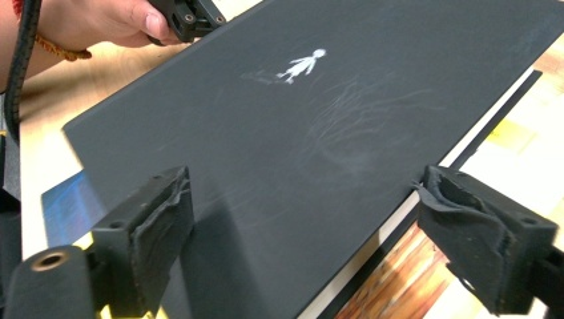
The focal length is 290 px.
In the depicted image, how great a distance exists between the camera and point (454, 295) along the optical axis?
167 millimetres

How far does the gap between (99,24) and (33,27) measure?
47 millimetres

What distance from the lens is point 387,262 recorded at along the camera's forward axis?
0.18m

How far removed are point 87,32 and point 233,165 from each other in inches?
9.36

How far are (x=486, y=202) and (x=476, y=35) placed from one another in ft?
0.42

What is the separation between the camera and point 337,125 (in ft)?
0.40

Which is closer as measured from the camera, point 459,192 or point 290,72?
point 459,192

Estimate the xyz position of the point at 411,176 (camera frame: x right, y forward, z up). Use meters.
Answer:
(0.045, 0.100, -0.006)

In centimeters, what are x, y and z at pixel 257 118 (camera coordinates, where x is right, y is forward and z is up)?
(-1.1, 13.1, 1.8)

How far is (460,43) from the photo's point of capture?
0.15 meters

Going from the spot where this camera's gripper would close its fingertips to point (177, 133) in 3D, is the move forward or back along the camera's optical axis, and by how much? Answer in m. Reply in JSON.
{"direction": "forward", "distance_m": 0.020}

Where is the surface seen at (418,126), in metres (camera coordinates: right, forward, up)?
(0.055, 0.115, 0.013)

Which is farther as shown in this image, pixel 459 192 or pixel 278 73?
pixel 278 73

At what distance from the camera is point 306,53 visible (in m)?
0.16

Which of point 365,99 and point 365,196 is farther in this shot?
point 365,99

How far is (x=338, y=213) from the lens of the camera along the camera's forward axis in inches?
3.76

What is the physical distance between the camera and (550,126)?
0.703 feet

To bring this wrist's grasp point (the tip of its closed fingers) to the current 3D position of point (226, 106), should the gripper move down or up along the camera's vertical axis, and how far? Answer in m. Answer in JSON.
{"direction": "up", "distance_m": 0.032}

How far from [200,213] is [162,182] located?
2.5cm

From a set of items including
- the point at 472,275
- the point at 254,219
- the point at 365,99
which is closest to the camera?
the point at 472,275

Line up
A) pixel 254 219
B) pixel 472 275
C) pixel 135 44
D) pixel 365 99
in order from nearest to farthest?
1. pixel 472 275
2. pixel 254 219
3. pixel 365 99
4. pixel 135 44

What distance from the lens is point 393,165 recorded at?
103 mm

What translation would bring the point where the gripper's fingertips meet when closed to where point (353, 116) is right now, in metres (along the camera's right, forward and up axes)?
(0.022, 0.011, 0.025)

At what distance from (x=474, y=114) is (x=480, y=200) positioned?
6.2cm

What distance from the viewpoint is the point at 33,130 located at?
29.3 centimetres

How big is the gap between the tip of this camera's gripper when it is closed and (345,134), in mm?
24

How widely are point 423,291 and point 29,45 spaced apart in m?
0.35
